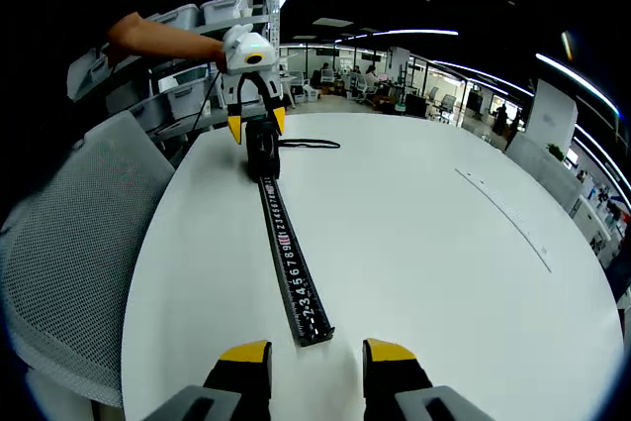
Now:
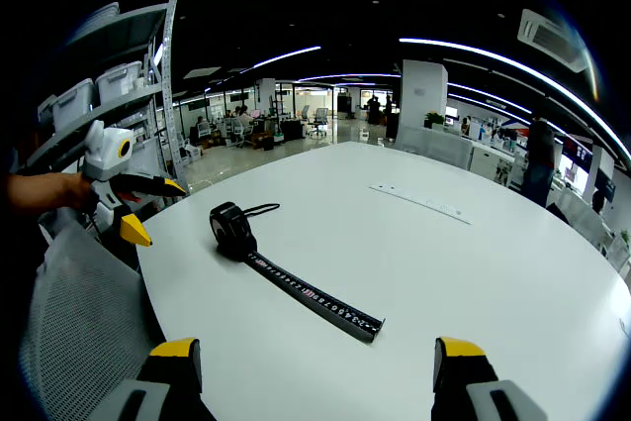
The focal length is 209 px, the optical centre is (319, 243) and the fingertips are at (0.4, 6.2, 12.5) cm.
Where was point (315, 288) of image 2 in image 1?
[296, 240]
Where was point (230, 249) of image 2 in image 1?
[252, 166]
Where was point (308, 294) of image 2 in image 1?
[282, 240]
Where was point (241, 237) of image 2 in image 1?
[266, 156]
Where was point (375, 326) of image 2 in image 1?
[320, 331]
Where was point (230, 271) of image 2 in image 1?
[241, 189]
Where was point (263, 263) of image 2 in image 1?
[271, 191]
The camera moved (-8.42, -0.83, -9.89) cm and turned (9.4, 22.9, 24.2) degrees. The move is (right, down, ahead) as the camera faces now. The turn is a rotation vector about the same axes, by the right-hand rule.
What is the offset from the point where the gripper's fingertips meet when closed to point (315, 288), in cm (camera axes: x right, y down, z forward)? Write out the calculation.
Match in image 1: (296, 240)
Lens distortion: small
Without the rotation = (296, 240) rotated by (-9.4, -22.9, -24.2) degrees = (213, 307)
Parallax in x = 213 − 315 = -102 px
Pixels from centre = 213 − 319 = -106 px
Depth = (focal length × move right − pixels from centre × move ahead) / parallax = (209 × (-8.42) − (-106) × (-9.89)) / (-102) = (-1759.78 − 1048.34) / (-102) = -2808.12 / (-102) = 27.5 cm
Right of the camera = (x − centre x) × depth / focal length = (315 − 319) × 27.5 / 209 = -0.5 cm
Down from the camera = (y − centre y) × depth / focal length = (288 − 243) × 27.5 / 209 = 5.9 cm
Offset = (right, down, depth) − fingertips = (-0.5, 5.9, 27.5) − (0.4, 6.2, 12.5) = (-0.9, -0.3, 15.0) cm
Between the fingers? no
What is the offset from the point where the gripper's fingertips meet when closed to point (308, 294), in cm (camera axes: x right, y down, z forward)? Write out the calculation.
Match in image 1: (282, 240)
Lens distortion: small
Without the rotation = (282, 240) rotated by (-9.4, -22.9, -24.2) degrees = (195, 315)
Parallax in x = 195 − 308 = -113 px
Pixels from centre = 195 − 319 = -124 px
Depth = (focal length × move right − pixels from centre × move ahead) / parallax = (209 × (-8.42) − (-124) × (-9.89)) / (-113) = (-1759.78 − 1226.36) / (-113) = -2986.14 / (-113) = 26.4 cm
Right of the camera ≈ -1.5 cm
Down from the camera ≈ 6.6 cm
Offset = (right, down, depth) − fingertips = (-1.5, 6.6, 26.4) − (0.4, 6.2, 12.5) = (-1.9, 0.4, 13.9) cm
Between the fingers? no
